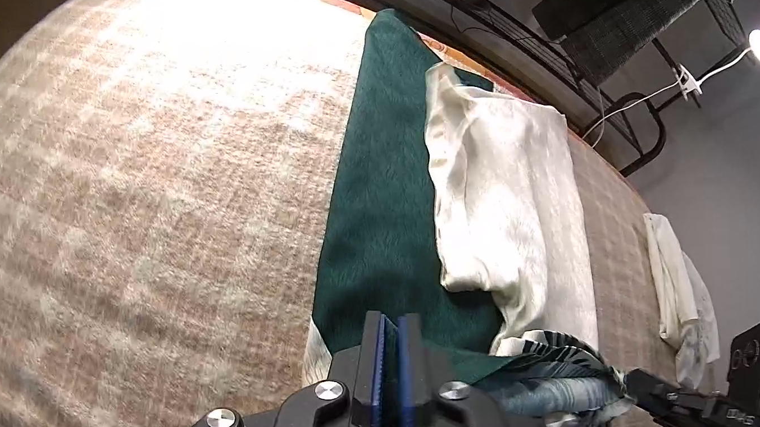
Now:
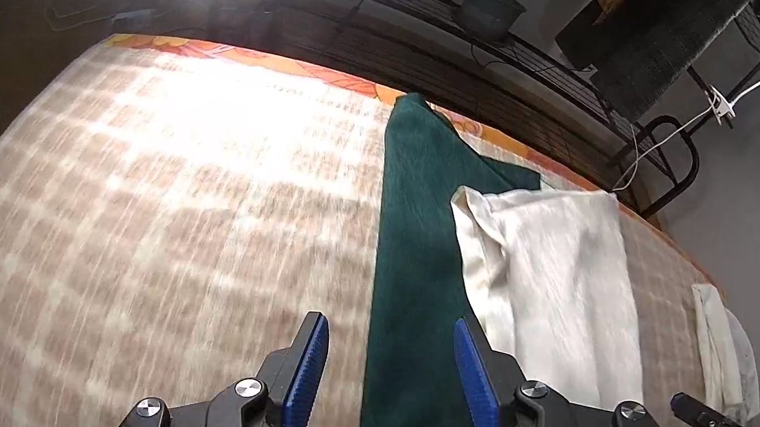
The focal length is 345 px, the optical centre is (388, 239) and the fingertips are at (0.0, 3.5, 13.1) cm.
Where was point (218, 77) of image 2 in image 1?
out of view
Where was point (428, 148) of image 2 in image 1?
[398, 45]
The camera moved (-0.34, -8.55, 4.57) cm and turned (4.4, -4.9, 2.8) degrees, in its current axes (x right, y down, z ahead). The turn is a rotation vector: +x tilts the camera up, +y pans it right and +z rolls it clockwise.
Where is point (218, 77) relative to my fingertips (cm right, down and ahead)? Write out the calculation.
In image 1: out of view, so can't triangulate
Estimated depth ≈ 22.5 cm
Right of the camera ≈ -13.3 cm
Down from the camera ≈ -12.7 cm
From the fingertips = (right, down, depth) − fingertips = (-13.3, -12.7, 22.5) − (0.0, 3.5, 13.1) = (-13.3, -16.2, 9.4) cm
Would closing now pinch that exact spot? no
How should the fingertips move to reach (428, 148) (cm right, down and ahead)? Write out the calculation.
In image 1: (398, 45)
Lens distortion: too large to triangulate
Estimated depth ≈ 23.4 cm
Right of the camera ≈ 2.8 cm
Down from the camera ≈ -6.3 cm
From the fingertips = (right, down, depth) − fingertips = (2.8, -6.3, 23.4) − (0.0, 3.5, 13.1) = (2.8, -9.8, 10.3) cm
Would closing now pinch that exact spot? no
